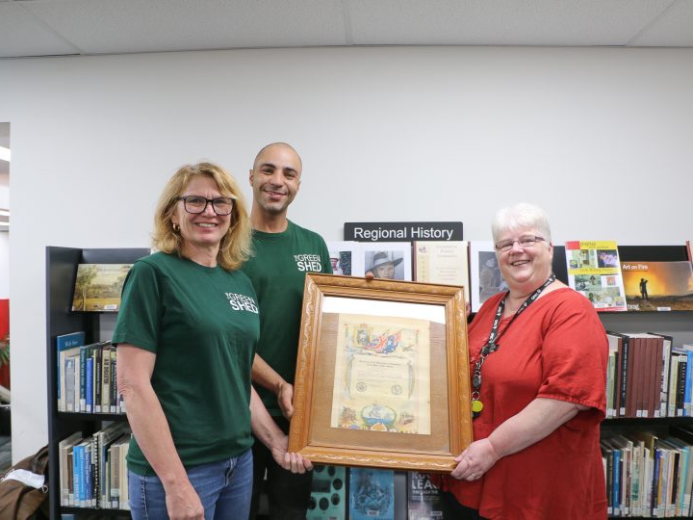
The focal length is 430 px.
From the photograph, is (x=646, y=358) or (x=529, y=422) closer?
(x=529, y=422)

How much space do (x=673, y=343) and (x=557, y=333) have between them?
6.05ft

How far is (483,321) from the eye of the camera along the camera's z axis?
5.21 feet

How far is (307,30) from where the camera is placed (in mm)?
2408

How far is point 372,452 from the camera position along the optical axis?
4.40 feet

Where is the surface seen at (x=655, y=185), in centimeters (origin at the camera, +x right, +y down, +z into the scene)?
(189, -46, 264)

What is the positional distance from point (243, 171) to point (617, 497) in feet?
8.97

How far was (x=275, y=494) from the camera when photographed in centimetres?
159

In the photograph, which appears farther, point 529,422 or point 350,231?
point 350,231

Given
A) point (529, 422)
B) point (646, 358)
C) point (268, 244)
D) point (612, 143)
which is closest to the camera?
point (529, 422)

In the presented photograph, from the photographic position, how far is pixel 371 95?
2.61 m

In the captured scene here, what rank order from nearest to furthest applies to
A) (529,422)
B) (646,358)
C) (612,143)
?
(529,422)
(646,358)
(612,143)

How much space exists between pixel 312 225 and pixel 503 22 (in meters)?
1.55

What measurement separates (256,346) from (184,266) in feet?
1.25

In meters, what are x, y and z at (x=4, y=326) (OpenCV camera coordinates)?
(-4.32, 0.84, 5.31)

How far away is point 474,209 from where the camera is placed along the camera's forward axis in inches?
103

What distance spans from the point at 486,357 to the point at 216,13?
84.1 inches

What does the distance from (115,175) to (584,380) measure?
2702 mm

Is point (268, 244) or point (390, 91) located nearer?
point (268, 244)

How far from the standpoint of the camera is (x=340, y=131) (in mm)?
2611

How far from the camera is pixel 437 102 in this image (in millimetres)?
2618

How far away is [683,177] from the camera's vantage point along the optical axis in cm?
265

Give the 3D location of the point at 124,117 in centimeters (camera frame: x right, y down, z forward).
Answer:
(-139, -89, 265)
